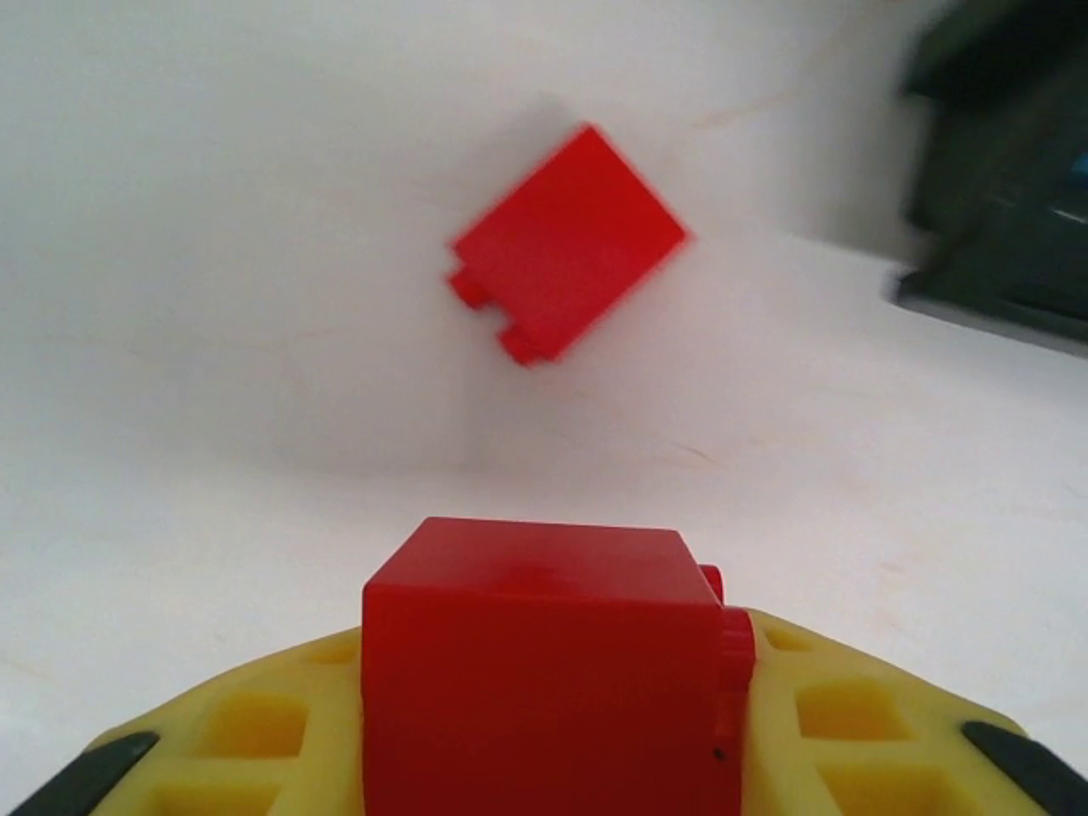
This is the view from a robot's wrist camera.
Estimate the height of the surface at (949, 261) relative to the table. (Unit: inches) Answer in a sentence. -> It's 1.4 in up.
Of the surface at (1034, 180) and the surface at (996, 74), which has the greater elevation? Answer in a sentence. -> It's the surface at (1034, 180).
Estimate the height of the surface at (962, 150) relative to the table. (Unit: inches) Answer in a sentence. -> Its height is 0.6 in.
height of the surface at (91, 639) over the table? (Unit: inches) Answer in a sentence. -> It's 0.0 in up.
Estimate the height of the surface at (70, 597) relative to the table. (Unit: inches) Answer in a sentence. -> It's 0.0 in up.
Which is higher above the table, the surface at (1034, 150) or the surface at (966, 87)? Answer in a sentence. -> It's the surface at (1034, 150).
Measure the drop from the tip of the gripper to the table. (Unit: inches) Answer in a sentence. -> I'd estimate 2.1 in.
